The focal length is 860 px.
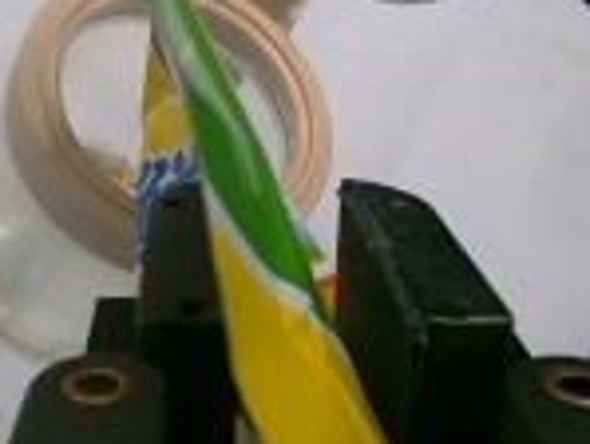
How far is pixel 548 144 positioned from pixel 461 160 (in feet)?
0.181

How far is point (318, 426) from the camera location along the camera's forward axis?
76 mm

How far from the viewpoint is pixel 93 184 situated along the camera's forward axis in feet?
0.598

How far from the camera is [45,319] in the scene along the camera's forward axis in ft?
0.853

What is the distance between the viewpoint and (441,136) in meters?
0.380

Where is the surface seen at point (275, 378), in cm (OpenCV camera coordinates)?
(-0.2, 1.4, 7.8)

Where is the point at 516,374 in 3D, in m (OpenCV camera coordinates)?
(0.020, 0.014, 0.079)

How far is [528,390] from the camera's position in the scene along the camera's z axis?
0.252ft

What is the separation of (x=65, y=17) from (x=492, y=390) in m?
0.149

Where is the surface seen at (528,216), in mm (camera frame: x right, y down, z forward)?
(100, -2, 385)

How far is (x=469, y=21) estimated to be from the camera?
0.420 metres

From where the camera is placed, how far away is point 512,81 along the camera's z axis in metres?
0.417

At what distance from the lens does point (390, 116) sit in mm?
370

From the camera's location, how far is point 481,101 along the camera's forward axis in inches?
15.79

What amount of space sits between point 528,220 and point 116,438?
33.8 cm
